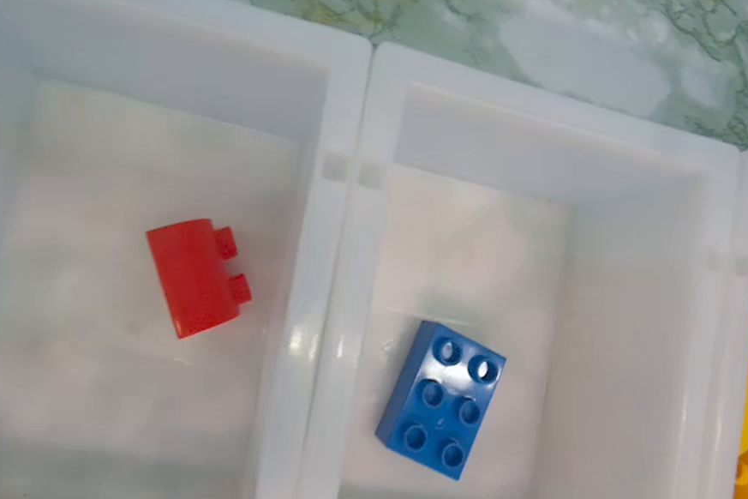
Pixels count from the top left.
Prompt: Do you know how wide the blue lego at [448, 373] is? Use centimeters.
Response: 3.5 centimeters or so.

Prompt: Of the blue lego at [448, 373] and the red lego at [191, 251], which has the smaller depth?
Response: Looks like the red lego.

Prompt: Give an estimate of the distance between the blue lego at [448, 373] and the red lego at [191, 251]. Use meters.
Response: About 0.104 meters apart.

